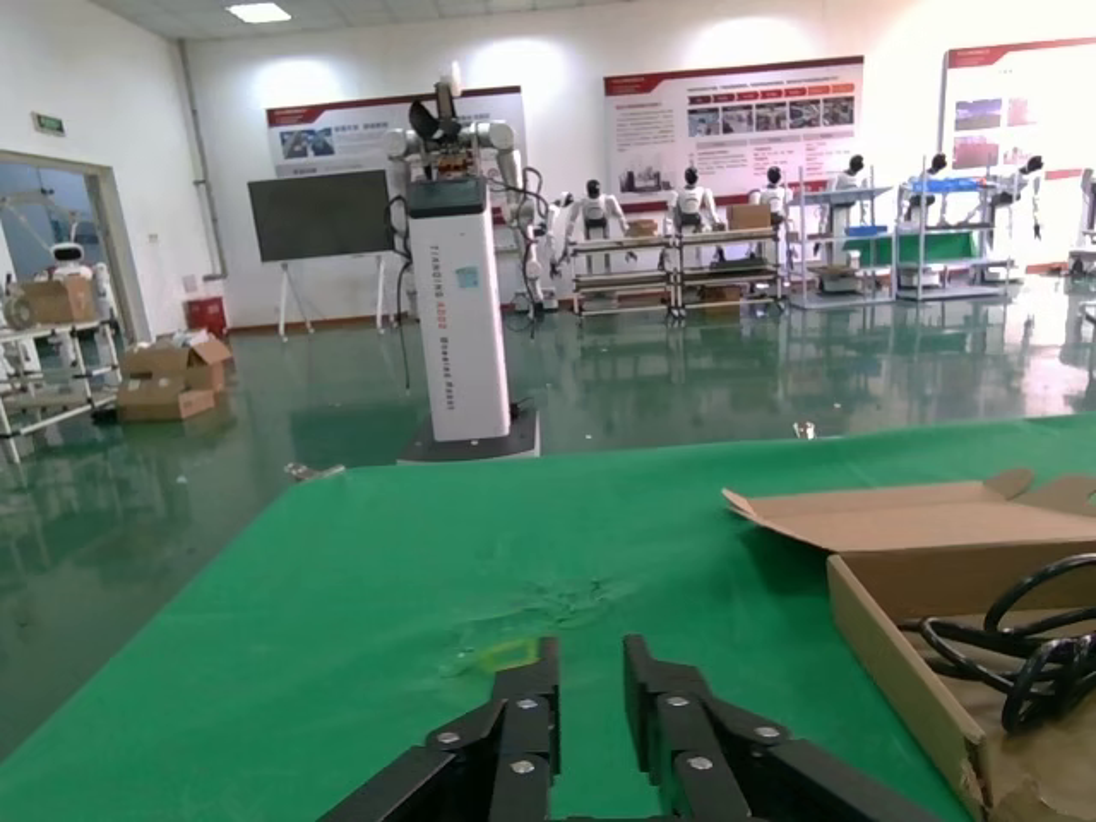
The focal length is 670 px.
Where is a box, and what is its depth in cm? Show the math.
Position in the image: (59, 300)
Endpoints: (56, 280), (62, 322)
Size in the image = sqrt((62 - 56)**2 + (322 - 280)**2) = 42 px
Real size ~ 28.7 cm
Depth = focal length * real size / size in the image = 670 * 28.7 / 42 = 457.8 cm
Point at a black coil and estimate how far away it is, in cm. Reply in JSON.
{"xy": [1052, 680], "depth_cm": 38.9}
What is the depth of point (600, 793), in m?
0.369
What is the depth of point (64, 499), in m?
3.245
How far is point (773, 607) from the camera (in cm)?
53.3
